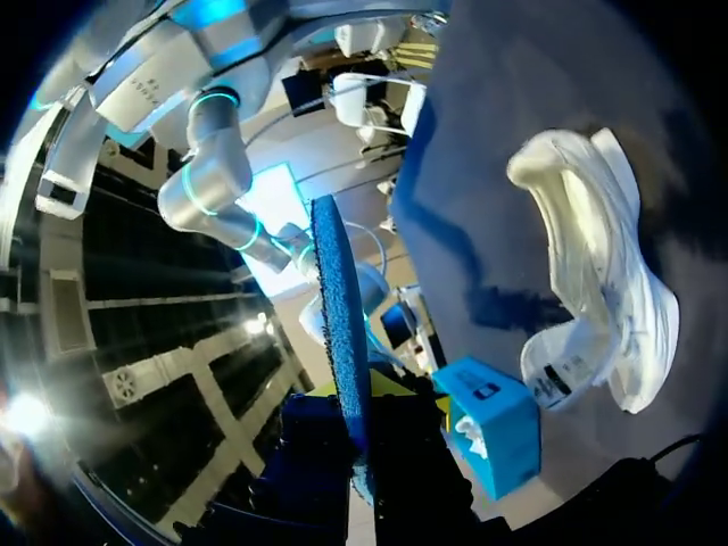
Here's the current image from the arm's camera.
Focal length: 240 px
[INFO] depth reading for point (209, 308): 432 cm.
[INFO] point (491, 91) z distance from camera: 21 cm.
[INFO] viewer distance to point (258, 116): 215 cm.
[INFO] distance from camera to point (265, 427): 447 cm.
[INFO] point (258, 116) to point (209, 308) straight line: 388 cm.
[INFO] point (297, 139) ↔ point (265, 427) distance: 563 cm.
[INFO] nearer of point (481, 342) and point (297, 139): Point (481, 342).
